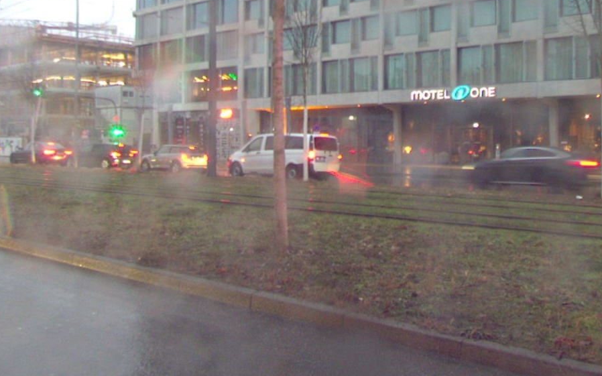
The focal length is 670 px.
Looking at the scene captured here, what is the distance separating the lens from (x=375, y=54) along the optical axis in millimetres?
45834

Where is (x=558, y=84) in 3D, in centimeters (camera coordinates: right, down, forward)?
(1456, -568, 3691)

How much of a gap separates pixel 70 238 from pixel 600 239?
6.91 meters

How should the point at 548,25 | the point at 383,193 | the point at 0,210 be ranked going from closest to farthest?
the point at 0,210 < the point at 383,193 < the point at 548,25

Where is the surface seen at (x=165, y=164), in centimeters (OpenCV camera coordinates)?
(-636, -110, 3195)

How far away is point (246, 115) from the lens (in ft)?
176

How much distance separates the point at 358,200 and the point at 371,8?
1340 inches

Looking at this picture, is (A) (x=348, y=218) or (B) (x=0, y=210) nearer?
(A) (x=348, y=218)

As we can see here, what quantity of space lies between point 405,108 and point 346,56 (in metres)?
5.54

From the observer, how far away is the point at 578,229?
9600 mm

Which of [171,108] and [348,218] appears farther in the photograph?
[171,108]

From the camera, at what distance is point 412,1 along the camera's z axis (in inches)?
1720

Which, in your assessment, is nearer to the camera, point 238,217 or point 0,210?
point 238,217

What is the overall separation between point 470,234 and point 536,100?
33.4 m

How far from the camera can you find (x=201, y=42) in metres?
62.7

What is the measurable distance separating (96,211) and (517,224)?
7810 mm

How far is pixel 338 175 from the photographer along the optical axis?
26.0 metres

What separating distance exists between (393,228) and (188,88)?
5711 cm

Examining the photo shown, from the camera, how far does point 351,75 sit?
47.7m

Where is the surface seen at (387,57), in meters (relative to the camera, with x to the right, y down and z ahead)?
(6.07, -8.73, 45.52)

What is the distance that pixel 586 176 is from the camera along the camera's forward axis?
2136cm

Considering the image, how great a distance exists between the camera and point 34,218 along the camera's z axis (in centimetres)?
1173

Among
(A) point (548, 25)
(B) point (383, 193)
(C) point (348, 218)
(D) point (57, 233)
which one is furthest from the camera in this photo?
(A) point (548, 25)
